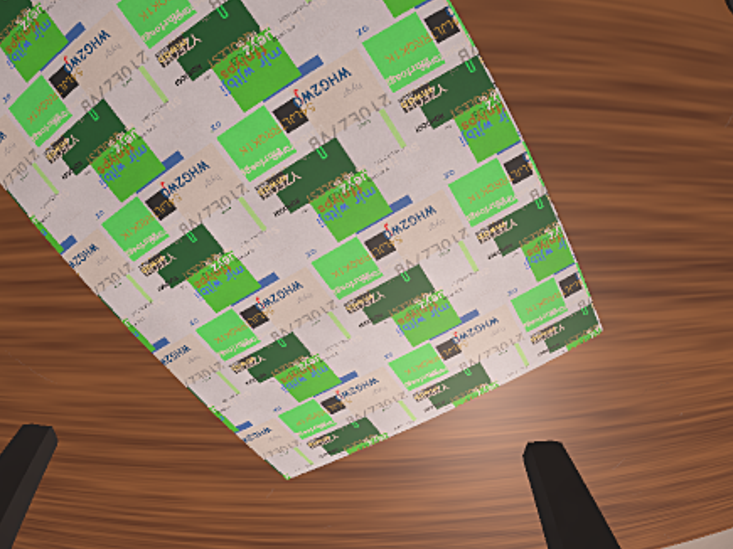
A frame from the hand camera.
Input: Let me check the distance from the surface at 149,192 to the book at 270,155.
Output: The actual distance between the surface at 149,192 and the book at 270,155 is close to 4.5 centimetres.
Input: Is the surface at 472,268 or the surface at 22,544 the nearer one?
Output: Looking at the surface at 472,268 and the surface at 22,544, the camera sits closer to the surface at 472,268.
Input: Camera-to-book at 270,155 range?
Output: The book at 270,155 is at a depth of 17.2 centimetres.
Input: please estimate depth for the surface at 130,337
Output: The camera sees the surface at 130,337 at a depth of 22.1 centimetres.
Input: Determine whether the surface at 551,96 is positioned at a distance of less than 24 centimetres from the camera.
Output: Yep.
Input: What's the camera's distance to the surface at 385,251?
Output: The camera is separated from the surface at 385,251 by 19.2 centimetres.
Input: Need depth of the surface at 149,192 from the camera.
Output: Relative to the camera, the surface at 149,192 sits at a depth of 17.5 centimetres.
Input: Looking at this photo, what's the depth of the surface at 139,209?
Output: The z-distance from the camera to the surface at 139,209 is 17.8 centimetres.
